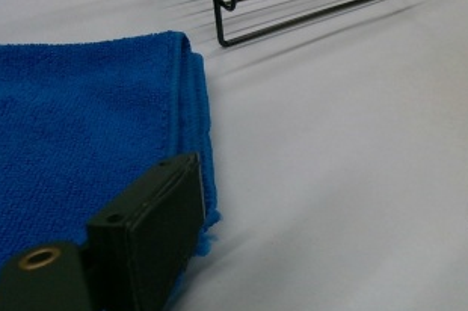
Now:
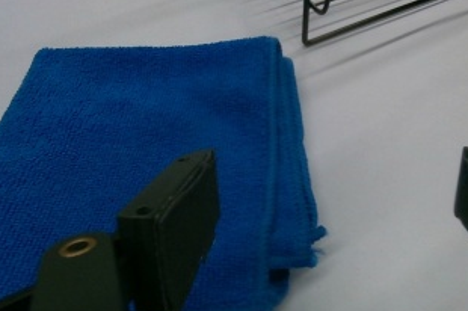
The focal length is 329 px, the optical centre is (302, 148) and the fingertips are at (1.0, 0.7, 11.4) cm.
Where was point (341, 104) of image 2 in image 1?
[257, 100]
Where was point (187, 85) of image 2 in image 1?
[86, 82]
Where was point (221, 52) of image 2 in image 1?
[124, 48]
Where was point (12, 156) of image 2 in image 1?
out of view
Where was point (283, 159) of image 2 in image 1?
[184, 150]
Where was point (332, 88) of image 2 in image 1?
[248, 85]
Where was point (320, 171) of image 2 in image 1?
[230, 163]
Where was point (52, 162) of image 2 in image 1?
out of view
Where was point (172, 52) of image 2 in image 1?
[71, 49]
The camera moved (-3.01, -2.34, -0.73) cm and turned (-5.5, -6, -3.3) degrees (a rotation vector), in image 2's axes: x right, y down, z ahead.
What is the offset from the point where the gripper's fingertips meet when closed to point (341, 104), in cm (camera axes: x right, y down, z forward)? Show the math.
Same point in image 1: (257, 100)
Lens distortion: small
Corrected for the turn = (257, 100) rotated by (5.5, 6, 3.3) degrees = (295, 66)
Parallax in x = 295 − 341 = -46 px
Pixels from centre = 295 − 302 = -7 px
Depth = (focal length × move right − pixels from centre × move ahead) ÷ parallax = (329 × (-3.01) − (-7) × (-0.73)) ÷ (-46) = (-990.29 − 5.11) ÷ (-46) = -995.4 ÷ (-46) = 21.6 cm
Right of the camera = (x − centre x) × depth ÷ focal length = (341 − 302) × 21.6 ÷ 329 = 2.6 cm
Down from the camera = (y − centre y) × depth ÷ focal length = (104 − 148) × 21.6 ÷ 329 = -2.9 cm
Offset = (right, down, depth) − fingertips = (2.6, -2.9, 21.6) − (1.0, 0.7, 11.4) = (1.6, -3.6, 10.2) cm
Between the fingers? no
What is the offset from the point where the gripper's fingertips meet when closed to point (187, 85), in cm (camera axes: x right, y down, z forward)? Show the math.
Same point in image 1: (86, 82)
Lens distortion: small
Corrected for the turn = (86, 82) rotated by (5.5, 6, 3.3) degrees = (132, 42)
Parallax in x = 132 − 187 = -55 px
Pixels from centre = 132 − 302 = -170 px
Depth = (focal length × move right − pixels from centre × move ahead) ÷ parallax = (329 × (-3.01) − (-170) × (-0.73)) ÷ (-55) = (-990.29 − 124.1) ÷ (-55) = -1114.39 ÷ (-55) = 20.3 cm
Right of the camera = (x − centre x) × depth ÷ focal length = (187 − 302) × 20.3 ÷ 329 = -7.1 cm
Down from the camera = (y − centre y) × depth ÷ focal length = (85 − 148) × 20.3 ÷ 329 = -3.9 cm
Offset = (right, down, depth) − fingertips = (-7.1, -3.9, 20.3) − (1.0, 0.7, 11.4) = (-8.1, -4.6, 8.9) cm
Between the fingers? no
